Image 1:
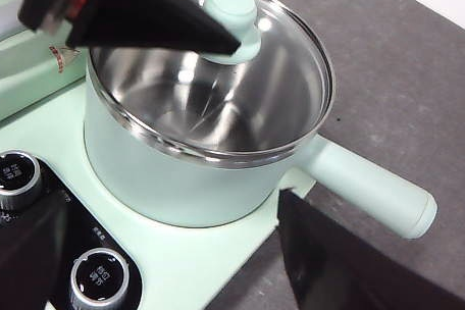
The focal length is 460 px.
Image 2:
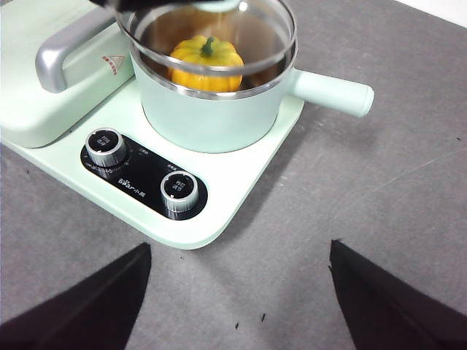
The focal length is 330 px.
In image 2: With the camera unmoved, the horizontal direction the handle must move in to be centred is left.
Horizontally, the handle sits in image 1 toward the right.
